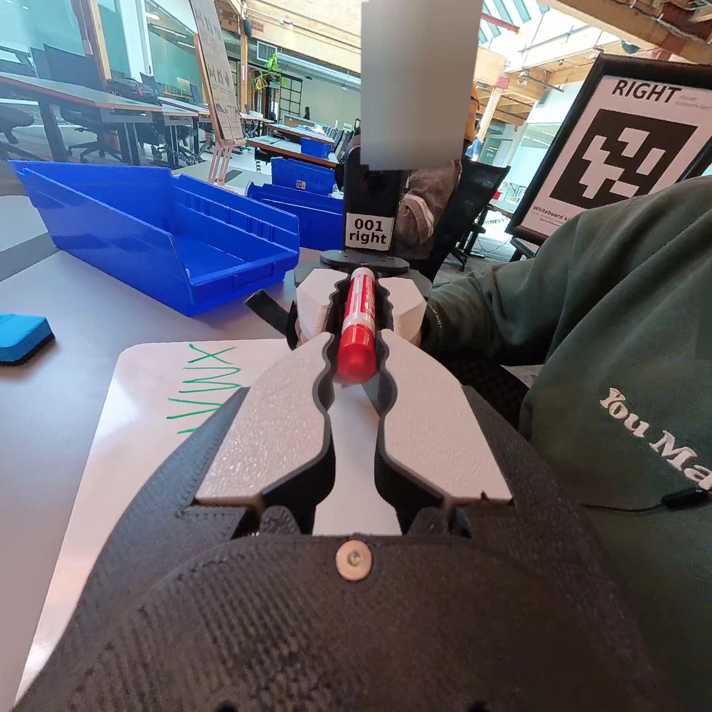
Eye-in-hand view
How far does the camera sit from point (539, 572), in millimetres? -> ~52 mm.
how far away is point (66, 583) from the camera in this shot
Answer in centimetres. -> ~15.6 cm.
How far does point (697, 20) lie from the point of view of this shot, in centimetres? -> ~366.2 cm.
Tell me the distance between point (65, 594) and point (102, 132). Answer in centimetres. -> ~455.6 cm.
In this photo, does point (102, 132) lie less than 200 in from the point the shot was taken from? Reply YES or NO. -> YES.
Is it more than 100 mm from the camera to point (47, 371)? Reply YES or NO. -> YES.
